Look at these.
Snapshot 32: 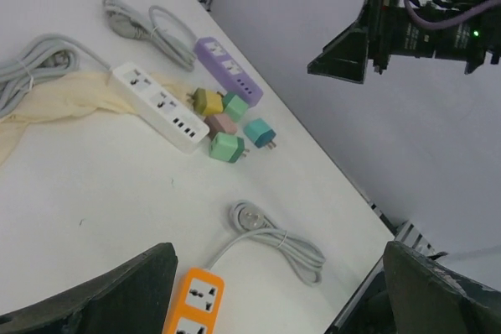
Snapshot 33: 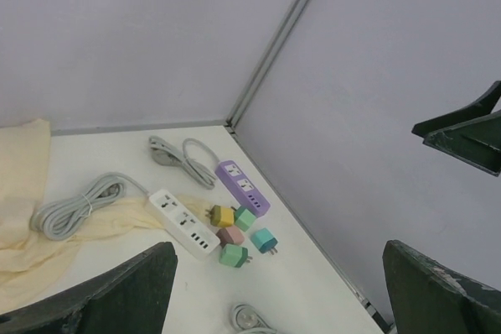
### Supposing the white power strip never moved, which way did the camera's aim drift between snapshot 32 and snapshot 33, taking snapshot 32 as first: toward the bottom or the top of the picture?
The top.

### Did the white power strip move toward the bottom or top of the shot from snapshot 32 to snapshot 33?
Bottom.

